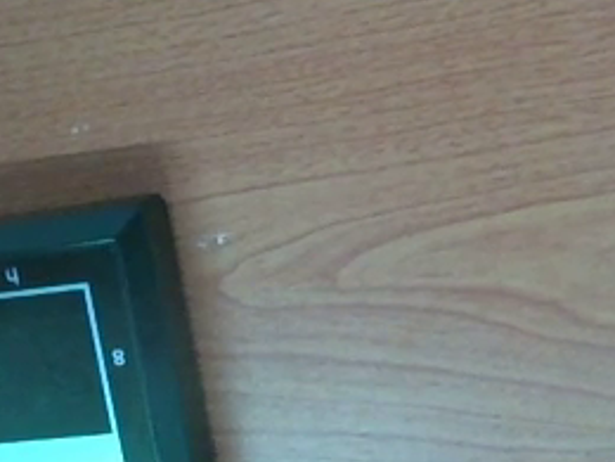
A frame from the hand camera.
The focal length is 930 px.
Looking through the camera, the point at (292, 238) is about 20 cm away.
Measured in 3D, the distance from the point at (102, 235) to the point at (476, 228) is 8 cm.
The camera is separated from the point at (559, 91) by 18 cm.
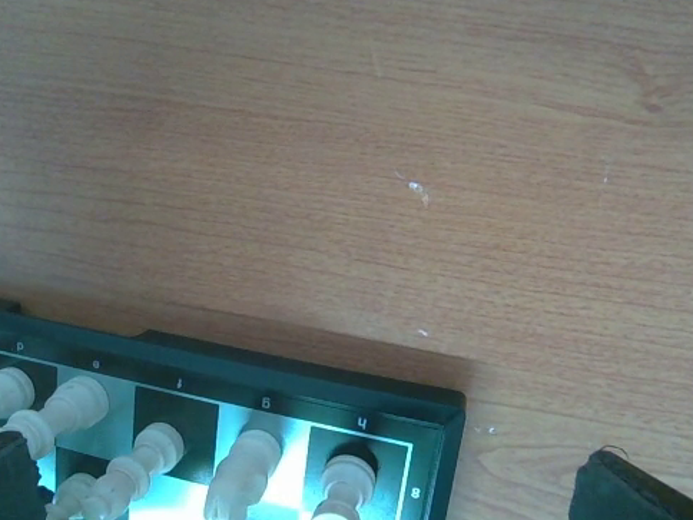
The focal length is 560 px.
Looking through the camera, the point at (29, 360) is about 19 cm away.
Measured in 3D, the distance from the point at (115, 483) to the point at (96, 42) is 15 cm.
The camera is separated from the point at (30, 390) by 19 cm.
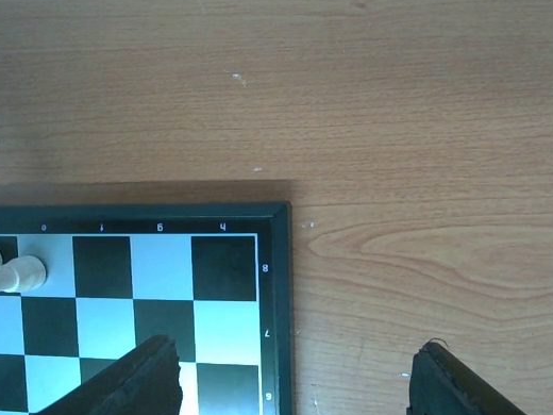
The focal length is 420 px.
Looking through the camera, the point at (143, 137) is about 22 cm away.
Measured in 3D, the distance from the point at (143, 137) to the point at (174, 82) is 3 cm.
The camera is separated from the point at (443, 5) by 19 cm.
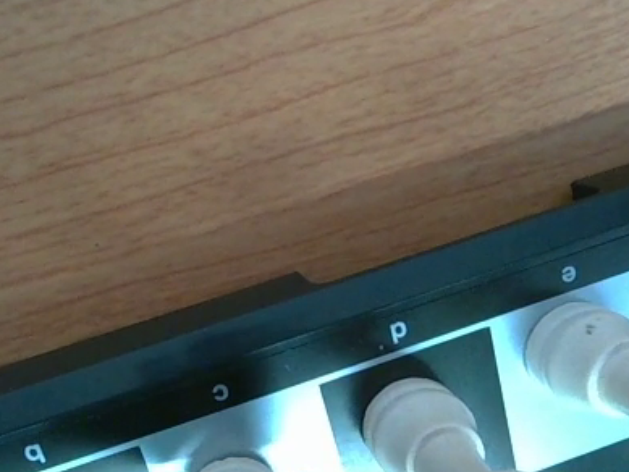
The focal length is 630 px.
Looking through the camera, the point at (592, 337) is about 11 cm away.
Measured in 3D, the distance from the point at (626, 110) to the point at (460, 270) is 5 cm.
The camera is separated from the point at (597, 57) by 13 cm.
